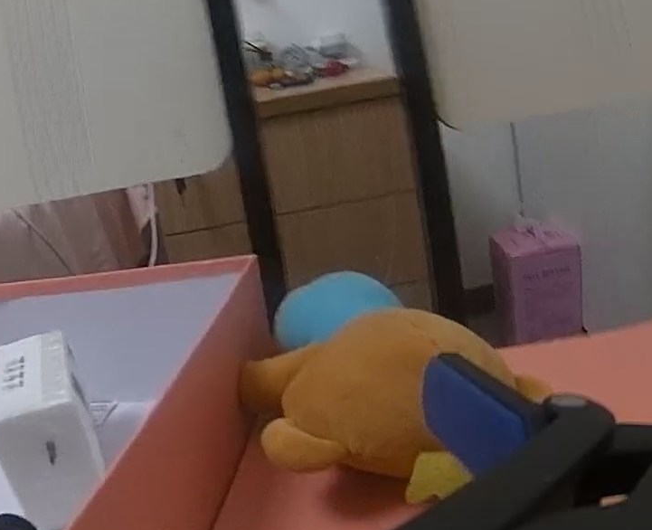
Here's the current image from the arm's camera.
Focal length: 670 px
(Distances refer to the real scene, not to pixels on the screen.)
**Question:** How far would I have to move to get from point (84, 117) to point (12, 256) in a straight line?
**Answer:** 0.315m

**Question:** How far would I have to move to get from point (396, 465) to point (175, 348) in a straight line?
**Answer:** 0.268m

**Question:** How far would I have to move to get from point (320, 38) to point (102, 432) in a straight line?
**Answer:** 1.028m

**Question:** Relative to point (396, 465), how far back does point (12, 256) sit?
**Answer:** 0.433m

**Question:** Tell me how far into the scene point (320, 38) sits, measured from the camera.
**Answer:** 1.320m

**Question:** Range to point (248, 110)?
**Answer:** 0.491m

**Question:** Need depth of point (84, 117) from the camera.
**Answer:** 0.498m

**Question:** Where along the depth axis is point (175, 348), counting from the camera?
**Answer:** 0.520m

